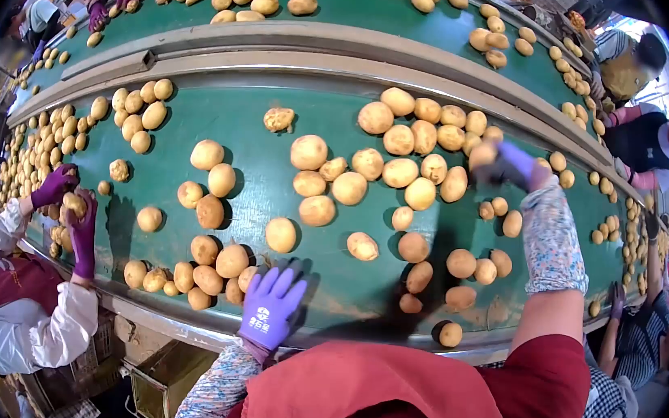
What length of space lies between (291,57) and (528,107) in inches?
22.07

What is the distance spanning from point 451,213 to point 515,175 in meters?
0.17

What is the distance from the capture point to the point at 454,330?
1.351ft

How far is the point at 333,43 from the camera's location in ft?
1.30

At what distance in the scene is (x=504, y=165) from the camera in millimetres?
325

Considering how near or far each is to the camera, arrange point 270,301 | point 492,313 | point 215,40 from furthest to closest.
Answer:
point 492,313 > point 215,40 > point 270,301

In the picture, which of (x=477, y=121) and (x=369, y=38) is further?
(x=477, y=121)

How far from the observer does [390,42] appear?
382mm

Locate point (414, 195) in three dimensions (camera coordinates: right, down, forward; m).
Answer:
(0.141, -0.025, 0.427)

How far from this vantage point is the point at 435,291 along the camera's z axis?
1.437 feet

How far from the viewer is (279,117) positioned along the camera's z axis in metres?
0.43

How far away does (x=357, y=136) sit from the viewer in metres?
0.46

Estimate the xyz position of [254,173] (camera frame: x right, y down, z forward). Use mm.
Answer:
(-150, -68, 450)

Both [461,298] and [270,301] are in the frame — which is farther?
[461,298]

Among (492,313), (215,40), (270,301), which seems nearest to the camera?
(270,301)

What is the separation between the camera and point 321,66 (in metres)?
0.42

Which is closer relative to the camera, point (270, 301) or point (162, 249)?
point (270, 301)

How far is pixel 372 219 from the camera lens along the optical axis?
17.95 inches

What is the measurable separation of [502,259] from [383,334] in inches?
11.31

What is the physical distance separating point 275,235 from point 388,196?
21.7 cm

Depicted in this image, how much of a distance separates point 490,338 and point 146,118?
0.91 meters

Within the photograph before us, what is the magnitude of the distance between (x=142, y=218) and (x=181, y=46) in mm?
376

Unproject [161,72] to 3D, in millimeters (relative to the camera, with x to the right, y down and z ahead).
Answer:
(-395, -320, 405)
